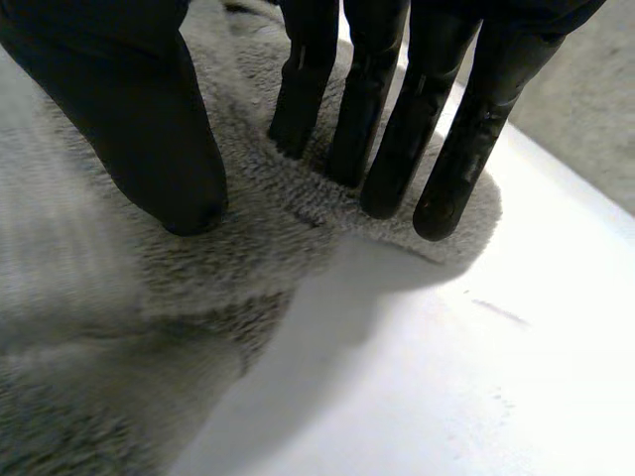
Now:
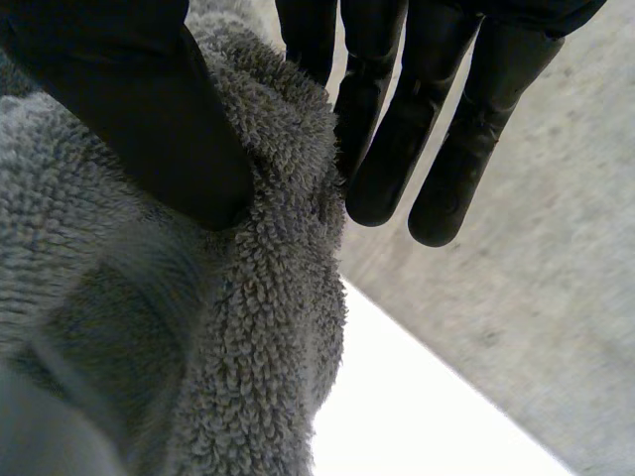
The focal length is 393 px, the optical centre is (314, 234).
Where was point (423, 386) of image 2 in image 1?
[561, 181]
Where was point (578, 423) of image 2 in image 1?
out of view
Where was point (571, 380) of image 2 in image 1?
out of view
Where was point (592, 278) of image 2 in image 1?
out of view
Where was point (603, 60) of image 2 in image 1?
out of view
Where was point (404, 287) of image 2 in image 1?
[544, 103]
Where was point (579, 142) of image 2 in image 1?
out of view
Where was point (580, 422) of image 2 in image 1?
out of view
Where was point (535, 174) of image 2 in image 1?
out of view
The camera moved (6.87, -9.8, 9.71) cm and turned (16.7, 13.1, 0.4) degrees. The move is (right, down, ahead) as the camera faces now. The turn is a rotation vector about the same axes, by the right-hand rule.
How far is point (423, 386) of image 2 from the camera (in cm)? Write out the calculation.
Same point in image 1: (561, 181)
Lens distortion: small
With the camera's turn undone = (561, 181) rotated by (-16.7, -13.1, -0.4) degrees = (450, 295)
Disparity in y = 295 - 386 = -91 px
Pixels from centre = 295 - 234 = 61 px
Depth = (focal length * move down - pixels from centre * move ahead) / disparity = (393 * (-9.8) - 61 * 9.71) / (-91) = (-3851.4 - 592.31) / (-91) = -4443.71 / (-91) = 48.8 cm
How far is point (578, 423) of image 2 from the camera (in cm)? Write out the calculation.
Same point in image 1: out of view, so can't triangulate
Estimated depth: about 50.4 cm
